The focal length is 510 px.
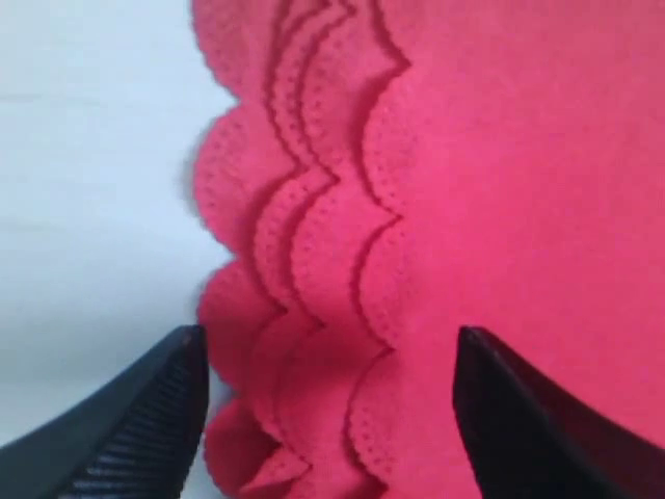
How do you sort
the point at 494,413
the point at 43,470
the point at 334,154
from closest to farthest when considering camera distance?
the point at 43,470 → the point at 494,413 → the point at 334,154

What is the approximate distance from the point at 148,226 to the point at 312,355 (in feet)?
0.167

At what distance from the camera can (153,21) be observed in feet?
0.358

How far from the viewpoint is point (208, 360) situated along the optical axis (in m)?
0.129

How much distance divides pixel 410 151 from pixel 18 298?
0.099 meters

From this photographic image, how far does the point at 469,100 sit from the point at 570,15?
0.029 metres

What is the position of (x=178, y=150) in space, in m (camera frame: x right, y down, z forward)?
(-0.035, -0.017, 0.118)

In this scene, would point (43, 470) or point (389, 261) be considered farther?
point (389, 261)

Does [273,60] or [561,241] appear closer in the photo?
[273,60]

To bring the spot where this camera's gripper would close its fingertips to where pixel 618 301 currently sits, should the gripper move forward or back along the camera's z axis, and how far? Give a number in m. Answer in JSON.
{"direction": "forward", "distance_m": 0.022}

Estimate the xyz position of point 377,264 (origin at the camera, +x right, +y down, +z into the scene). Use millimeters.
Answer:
(12, 9, 126)

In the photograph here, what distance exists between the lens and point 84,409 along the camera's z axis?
8.0 centimetres

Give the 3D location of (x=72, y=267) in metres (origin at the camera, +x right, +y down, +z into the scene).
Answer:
(-0.061, 0.010, 0.122)

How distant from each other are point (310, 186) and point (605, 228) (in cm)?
7.9

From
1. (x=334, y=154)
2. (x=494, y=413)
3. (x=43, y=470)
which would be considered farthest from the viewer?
(x=334, y=154)

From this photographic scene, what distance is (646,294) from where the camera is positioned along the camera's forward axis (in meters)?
0.143

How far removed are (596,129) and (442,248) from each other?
0.048m

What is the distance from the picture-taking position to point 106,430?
0.073 m

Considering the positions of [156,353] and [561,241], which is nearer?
[156,353]

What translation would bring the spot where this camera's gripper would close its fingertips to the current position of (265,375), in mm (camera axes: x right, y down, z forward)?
(-18, 6, 10)

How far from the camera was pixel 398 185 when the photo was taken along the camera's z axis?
0.400 ft

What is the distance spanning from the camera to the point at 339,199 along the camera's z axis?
12.1cm

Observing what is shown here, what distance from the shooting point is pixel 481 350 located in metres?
0.102

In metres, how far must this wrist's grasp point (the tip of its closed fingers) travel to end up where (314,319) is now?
0.014

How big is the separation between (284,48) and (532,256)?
0.266 ft

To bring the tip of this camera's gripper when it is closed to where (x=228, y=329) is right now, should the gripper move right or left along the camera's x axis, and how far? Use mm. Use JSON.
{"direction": "left", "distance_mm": 28}

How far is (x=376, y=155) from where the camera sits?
11.9 centimetres
